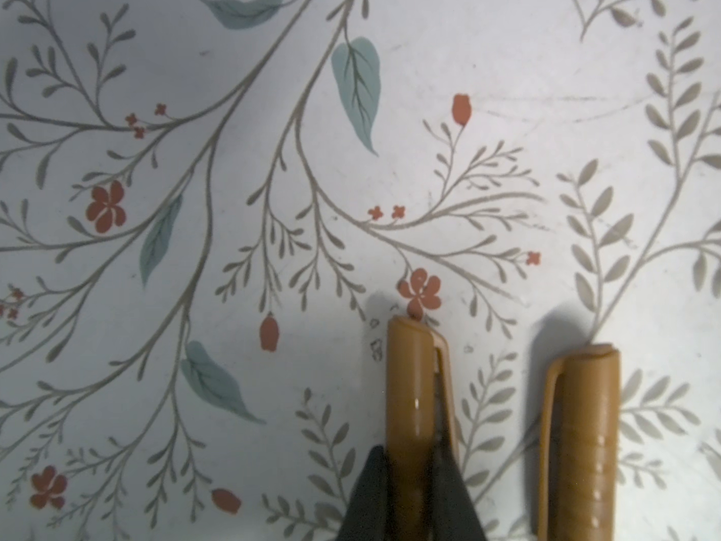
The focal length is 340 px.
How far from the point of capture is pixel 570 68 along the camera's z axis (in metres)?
0.086

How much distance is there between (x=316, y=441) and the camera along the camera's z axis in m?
0.104

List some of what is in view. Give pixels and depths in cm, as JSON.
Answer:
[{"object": "clip", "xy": [442, 386], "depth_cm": 9.4}, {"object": "golden-brown pen", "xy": [410, 485], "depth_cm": 8.4}, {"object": "tabletop", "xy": [501, 93], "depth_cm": 9.1}]

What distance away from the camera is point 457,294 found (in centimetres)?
9.4

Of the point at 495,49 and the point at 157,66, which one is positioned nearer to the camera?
the point at 495,49

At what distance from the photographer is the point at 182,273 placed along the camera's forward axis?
0.116 metres

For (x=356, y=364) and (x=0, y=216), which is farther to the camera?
(x=0, y=216)

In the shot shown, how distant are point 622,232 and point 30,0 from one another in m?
0.201

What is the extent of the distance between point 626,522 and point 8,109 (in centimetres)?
22.5

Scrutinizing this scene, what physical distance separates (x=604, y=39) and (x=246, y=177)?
108mm

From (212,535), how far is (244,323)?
6.2cm

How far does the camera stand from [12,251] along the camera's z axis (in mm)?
133

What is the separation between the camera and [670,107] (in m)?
0.080

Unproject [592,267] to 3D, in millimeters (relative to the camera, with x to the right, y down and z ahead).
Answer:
(63, -1, 85)

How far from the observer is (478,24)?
0.093 metres

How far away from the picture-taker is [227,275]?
112mm

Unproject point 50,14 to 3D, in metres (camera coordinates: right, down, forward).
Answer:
(-0.102, -0.080, 0.130)

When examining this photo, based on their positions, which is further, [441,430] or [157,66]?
[157,66]
